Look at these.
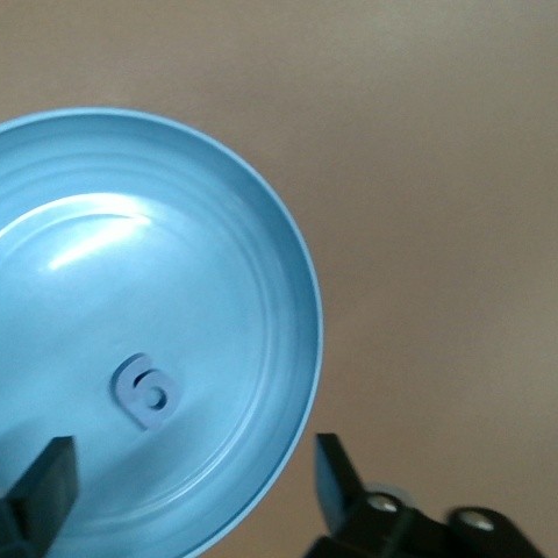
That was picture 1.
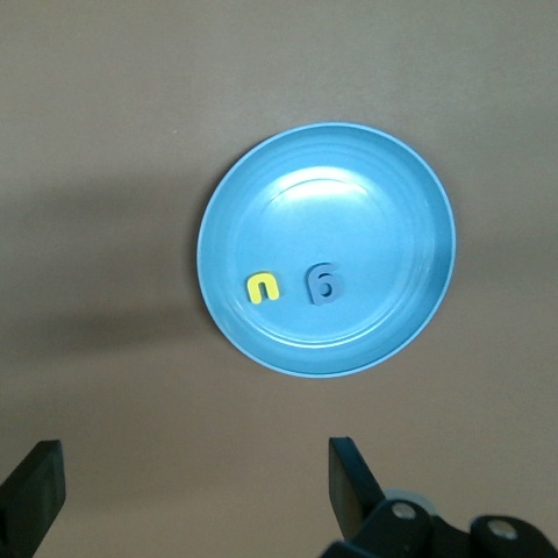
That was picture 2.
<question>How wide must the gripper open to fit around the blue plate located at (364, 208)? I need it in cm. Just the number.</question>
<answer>19.7</answer>
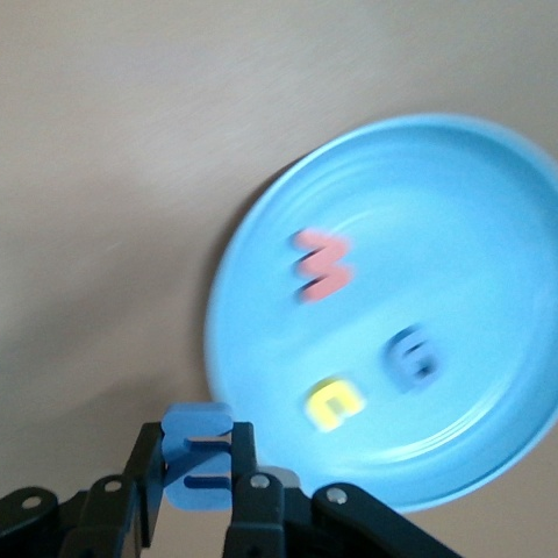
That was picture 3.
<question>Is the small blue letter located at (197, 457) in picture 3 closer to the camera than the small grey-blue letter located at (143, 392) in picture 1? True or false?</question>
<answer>true</answer>
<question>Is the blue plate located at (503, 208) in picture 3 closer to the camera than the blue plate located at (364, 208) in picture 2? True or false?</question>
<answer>true</answer>
